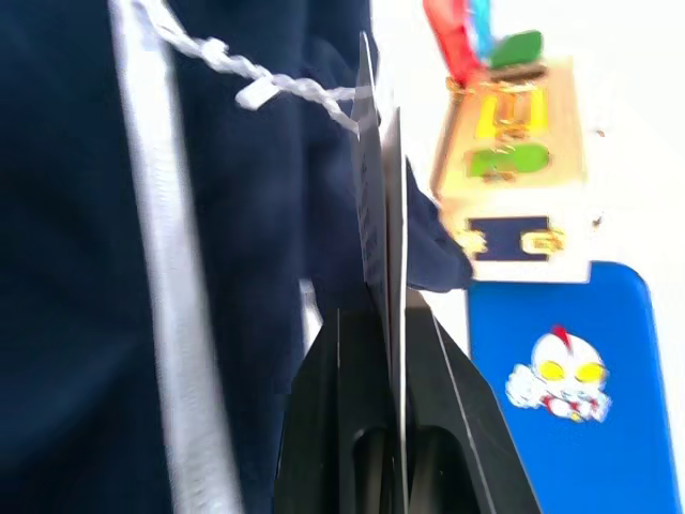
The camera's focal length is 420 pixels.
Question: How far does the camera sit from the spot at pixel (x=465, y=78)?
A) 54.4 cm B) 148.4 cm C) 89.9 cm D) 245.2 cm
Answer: A

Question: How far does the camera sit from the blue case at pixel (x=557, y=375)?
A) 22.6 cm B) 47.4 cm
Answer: B

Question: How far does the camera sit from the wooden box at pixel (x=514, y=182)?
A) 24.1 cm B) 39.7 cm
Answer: B

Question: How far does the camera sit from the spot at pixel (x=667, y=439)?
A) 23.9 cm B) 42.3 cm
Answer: B

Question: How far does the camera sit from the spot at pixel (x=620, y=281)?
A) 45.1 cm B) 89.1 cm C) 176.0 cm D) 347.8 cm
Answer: A

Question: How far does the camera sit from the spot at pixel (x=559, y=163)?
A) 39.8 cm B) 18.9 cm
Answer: A

